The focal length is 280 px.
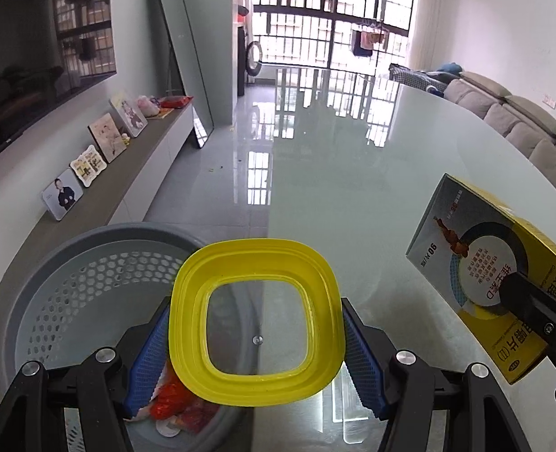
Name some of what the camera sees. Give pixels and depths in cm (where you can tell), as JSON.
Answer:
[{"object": "desk", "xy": [368, 182], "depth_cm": 34.0}, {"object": "yellow-rimmed clear lid", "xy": [256, 330]}]

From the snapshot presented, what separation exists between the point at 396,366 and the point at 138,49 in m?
1.844

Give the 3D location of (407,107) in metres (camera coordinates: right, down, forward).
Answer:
(0.383, -0.344, 0.689)

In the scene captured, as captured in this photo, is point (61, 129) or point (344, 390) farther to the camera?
point (61, 129)

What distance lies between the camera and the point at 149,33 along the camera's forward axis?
1.356 metres

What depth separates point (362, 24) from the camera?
2.721 metres

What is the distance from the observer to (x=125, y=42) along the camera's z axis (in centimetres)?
109.2

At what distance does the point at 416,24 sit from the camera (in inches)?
107.47

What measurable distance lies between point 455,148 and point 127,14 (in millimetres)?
1654

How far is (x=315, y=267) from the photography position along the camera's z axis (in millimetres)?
124

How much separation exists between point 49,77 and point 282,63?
3501mm

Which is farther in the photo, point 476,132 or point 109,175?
point 109,175

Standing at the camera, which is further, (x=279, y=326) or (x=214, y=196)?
(x=214, y=196)

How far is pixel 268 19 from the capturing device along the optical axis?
9.804ft

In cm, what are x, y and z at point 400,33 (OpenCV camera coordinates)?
(180.4, -271.5, 294.1)

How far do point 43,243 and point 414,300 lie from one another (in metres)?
0.937

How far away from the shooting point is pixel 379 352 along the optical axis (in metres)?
0.080

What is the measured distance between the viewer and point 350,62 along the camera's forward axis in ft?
10.988
